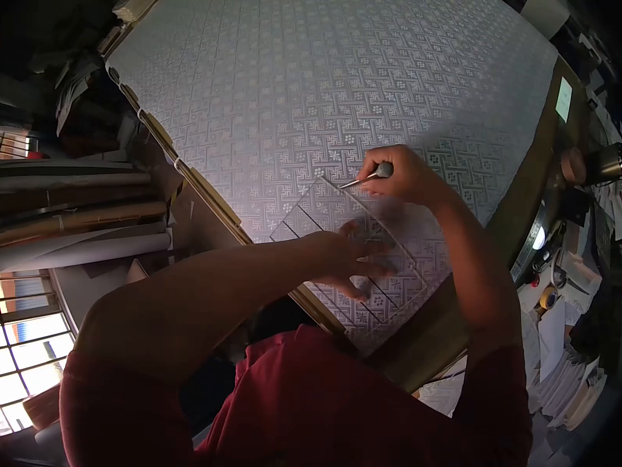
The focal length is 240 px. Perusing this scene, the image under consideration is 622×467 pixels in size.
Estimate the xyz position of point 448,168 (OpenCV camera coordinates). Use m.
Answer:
(0.253, -0.116, 0.371)

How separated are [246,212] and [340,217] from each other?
0.174 metres

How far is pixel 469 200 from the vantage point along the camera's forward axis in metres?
0.362

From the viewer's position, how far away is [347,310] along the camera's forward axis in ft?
1.328

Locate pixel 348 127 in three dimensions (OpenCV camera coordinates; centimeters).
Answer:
(7.1, -19.3, 40.4)

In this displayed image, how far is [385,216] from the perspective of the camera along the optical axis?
0.393m

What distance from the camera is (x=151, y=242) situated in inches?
54.71

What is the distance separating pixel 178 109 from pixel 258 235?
39.6 cm

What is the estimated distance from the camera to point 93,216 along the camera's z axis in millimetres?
963

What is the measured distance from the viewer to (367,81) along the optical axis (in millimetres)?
394

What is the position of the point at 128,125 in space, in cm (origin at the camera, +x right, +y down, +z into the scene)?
(-178.2, -106.3, 165.1)

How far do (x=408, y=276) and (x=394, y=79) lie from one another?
379 mm

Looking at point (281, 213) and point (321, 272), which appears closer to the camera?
point (321, 272)

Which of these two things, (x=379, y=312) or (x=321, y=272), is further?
(x=379, y=312)

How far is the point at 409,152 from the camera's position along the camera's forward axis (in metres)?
0.294

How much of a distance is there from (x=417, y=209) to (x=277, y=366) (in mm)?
344

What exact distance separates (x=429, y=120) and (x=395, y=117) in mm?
68

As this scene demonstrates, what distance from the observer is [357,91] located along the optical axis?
0.399 meters

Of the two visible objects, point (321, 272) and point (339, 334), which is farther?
point (339, 334)

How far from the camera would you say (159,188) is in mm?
1562

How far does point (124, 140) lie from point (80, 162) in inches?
20.75
